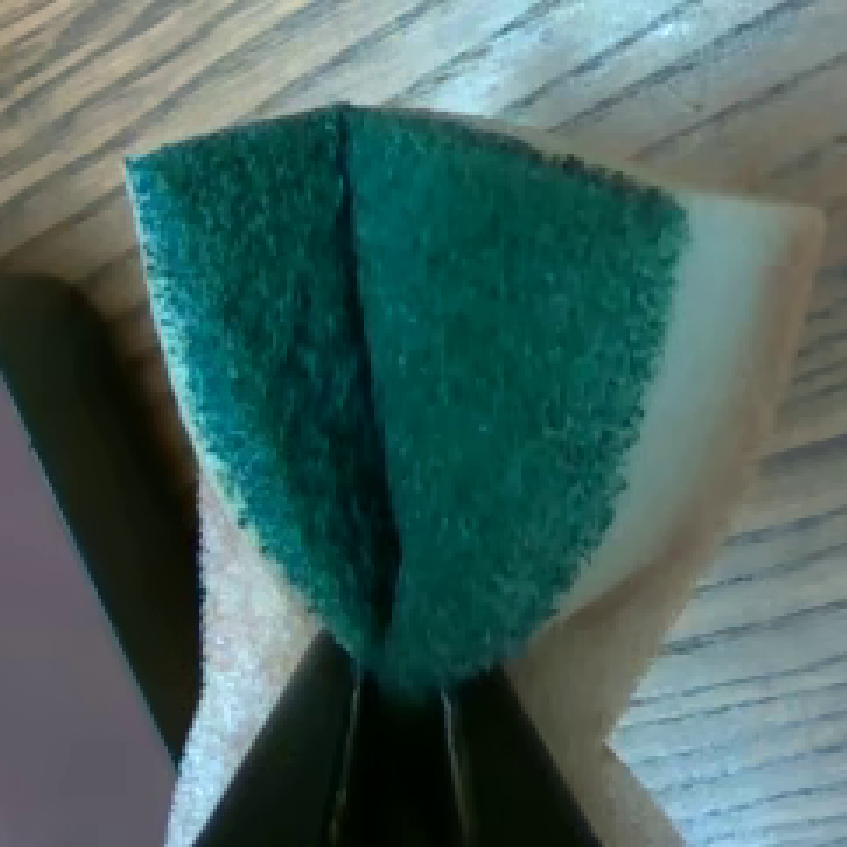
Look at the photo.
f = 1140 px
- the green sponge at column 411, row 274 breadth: 1.5in
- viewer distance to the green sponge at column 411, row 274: 3.4in
